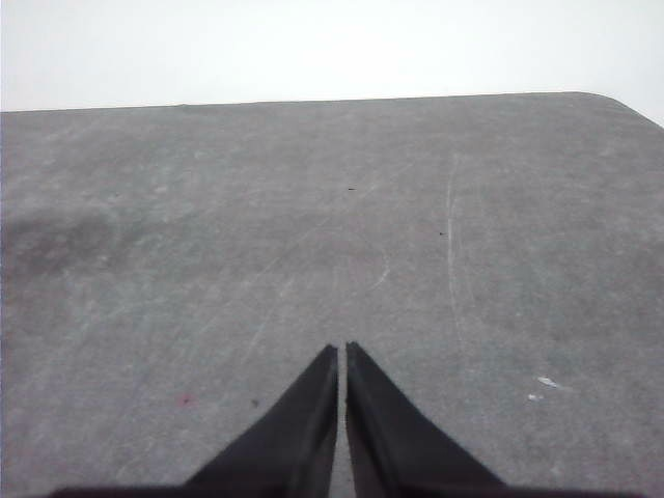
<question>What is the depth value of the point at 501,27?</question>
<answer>From the viewpoint of this photo, the point at 501,27 is 65.6 centimeters away.</answer>
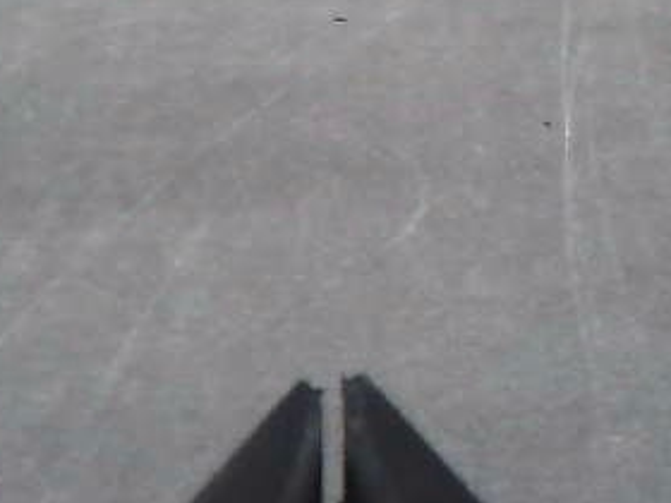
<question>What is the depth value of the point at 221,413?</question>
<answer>From the viewpoint of this photo, the point at 221,413 is 27.8 centimeters away.</answer>
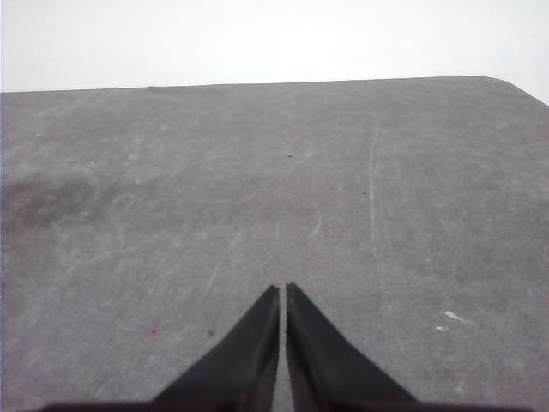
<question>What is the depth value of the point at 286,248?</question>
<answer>From the viewpoint of this photo, the point at 286,248 is 31.7 centimeters away.</answer>
